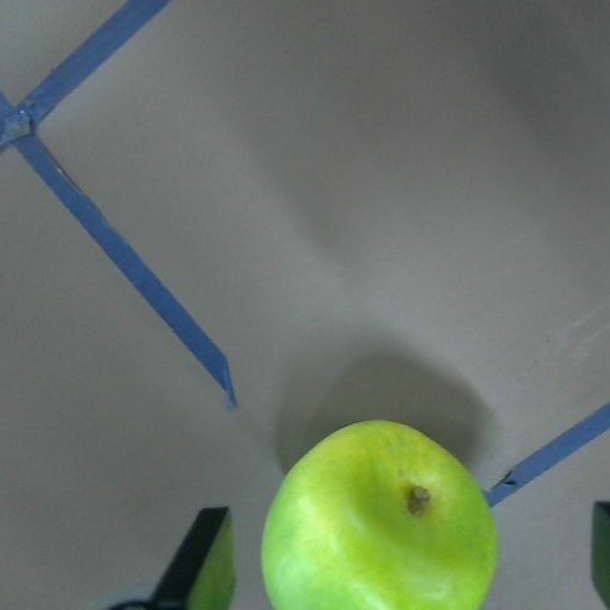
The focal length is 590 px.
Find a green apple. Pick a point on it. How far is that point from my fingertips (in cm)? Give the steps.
Where the fingertips would meet: pixel (408, 517), depth ≈ 16.0 cm
Green apple: pixel (380, 524), depth ≈ 19.5 cm
Forward = object depth - fingertip depth = 19.5 - 16.0 = 3.5 cm
Right of the fingertips ≈ -0.7 cm
Down from the fingertips ≈ 1.5 cm
Straight-line distance = sqrt(forward^2 + right^2 + down^2) = sqrt(3.5^2 + (-0.7)^2 + 1.5^2) = 3.9 cm
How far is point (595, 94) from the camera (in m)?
0.22
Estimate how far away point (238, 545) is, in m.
0.26
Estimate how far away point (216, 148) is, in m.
0.23
